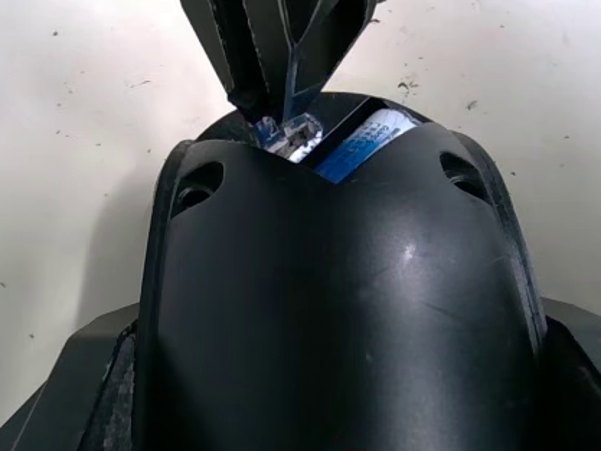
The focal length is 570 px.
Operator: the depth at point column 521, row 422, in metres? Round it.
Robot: About 0.07 metres.
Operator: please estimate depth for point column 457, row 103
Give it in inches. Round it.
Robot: Around 5 inches.
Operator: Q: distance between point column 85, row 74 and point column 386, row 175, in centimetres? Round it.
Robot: Just about 9 centimetres.
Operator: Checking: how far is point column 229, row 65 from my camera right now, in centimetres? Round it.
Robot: Roughly 9 centimetres from the viewpoint.
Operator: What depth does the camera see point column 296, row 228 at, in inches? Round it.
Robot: I'd say 3 inches.
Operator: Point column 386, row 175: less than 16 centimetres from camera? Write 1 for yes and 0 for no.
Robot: 1
